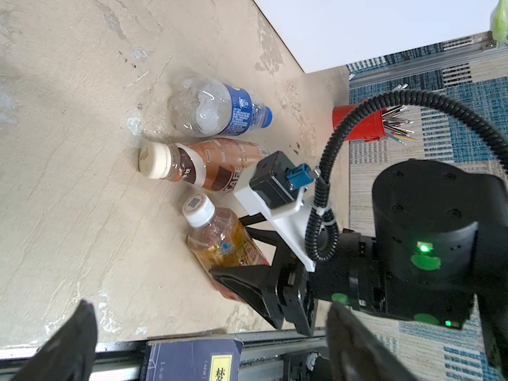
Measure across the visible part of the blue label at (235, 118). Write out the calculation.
Real size ≈ 5.1 cm
Endpoints: (233, 135), (240, 89)
Size in pixels = sqrt((240 - 233)^2 + (135 - 89)^2) = 47 px
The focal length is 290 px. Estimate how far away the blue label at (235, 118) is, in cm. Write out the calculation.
Depth = focal length * real size / size in pixels = 290 * 5.1 / 47 = 31.5 cm
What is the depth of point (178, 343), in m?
0.29
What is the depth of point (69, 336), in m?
0.08
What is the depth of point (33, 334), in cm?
20.2
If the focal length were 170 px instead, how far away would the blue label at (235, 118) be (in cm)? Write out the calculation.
Depth = focal length * real size / size in pixels = 170 * 5.1 / 47 = 18.4 cm
